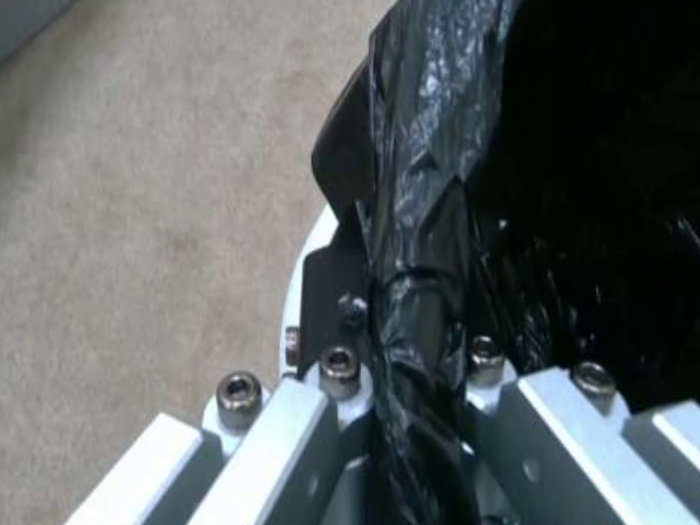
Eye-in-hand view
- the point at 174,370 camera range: 18.3 in.
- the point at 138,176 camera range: 22.0 in.
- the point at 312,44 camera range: 26.7 in.
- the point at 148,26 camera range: 26.3 in.
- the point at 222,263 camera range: 20.5 in.
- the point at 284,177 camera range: 22.6 in.
